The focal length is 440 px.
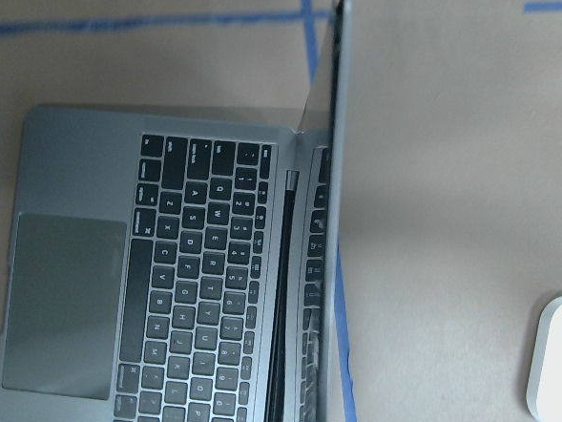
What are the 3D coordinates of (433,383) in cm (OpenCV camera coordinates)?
(13.2, 14.9, 38.0)

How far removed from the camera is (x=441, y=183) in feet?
1.256

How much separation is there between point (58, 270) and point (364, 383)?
0.261m

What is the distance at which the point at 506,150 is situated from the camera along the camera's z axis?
39.0 cm

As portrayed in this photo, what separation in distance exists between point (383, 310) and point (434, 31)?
24.6cm

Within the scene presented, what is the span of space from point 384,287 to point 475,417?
0.470 feet

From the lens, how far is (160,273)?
0.335 meters

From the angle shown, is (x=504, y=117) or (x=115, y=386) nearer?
(x=115, y=386)

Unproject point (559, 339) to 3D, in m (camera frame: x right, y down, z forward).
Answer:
(0.244, 0.113, 0.383)

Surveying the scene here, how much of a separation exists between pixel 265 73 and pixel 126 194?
14.8cm

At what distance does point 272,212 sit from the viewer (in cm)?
33.8

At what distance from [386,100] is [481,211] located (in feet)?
0.418

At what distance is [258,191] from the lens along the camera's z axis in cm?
33.9

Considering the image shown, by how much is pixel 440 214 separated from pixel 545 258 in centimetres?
10.7

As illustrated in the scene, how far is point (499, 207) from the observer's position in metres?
0.389

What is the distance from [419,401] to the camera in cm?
37.8

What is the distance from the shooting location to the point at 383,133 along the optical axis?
0.378 metres

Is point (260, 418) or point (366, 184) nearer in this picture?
point (260, 418)

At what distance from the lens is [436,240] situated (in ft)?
1.251

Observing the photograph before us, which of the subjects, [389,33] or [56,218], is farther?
[389,33]

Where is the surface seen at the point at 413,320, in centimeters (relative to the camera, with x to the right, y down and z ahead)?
(11.4, 9.4, 37.8)
